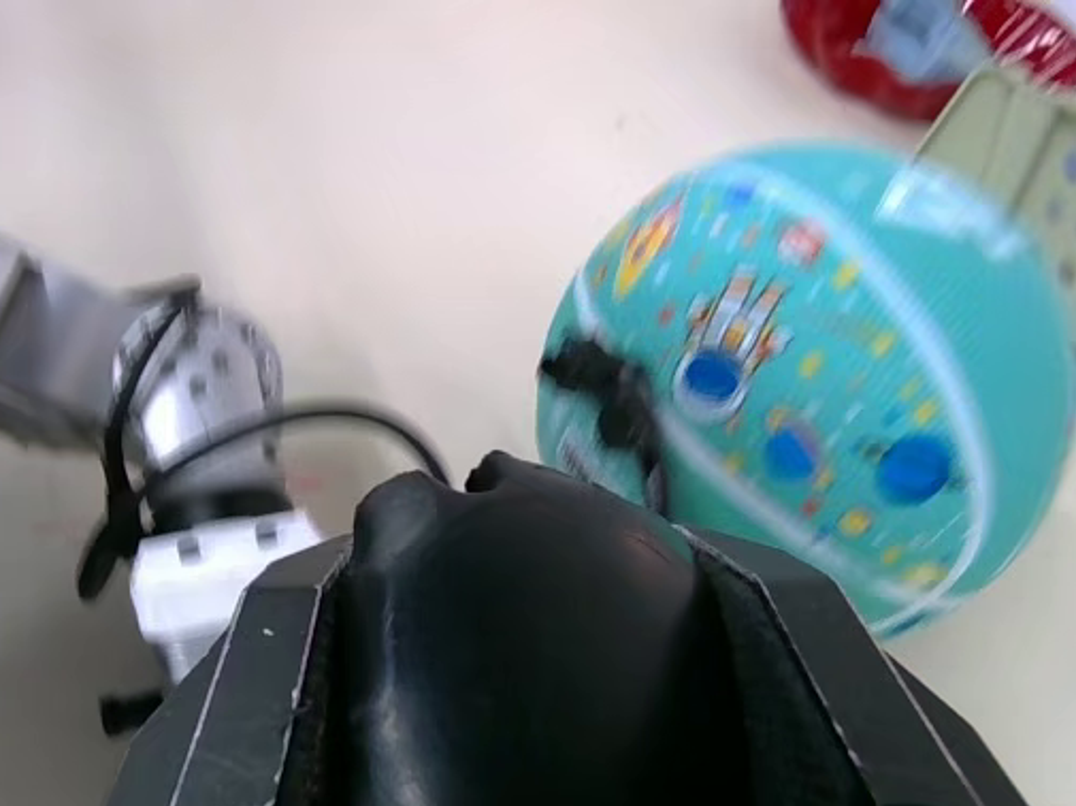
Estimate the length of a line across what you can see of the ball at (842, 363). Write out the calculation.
Physical size ~ 15.2 cm
Endpoints: (610, 234), (1055, 482)
Size in the image = sqrt((1055 - 610)**2 + (482 - 234)**2) = 509 px
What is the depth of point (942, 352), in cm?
21.1
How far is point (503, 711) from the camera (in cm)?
6.9
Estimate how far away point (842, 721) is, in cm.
6.0
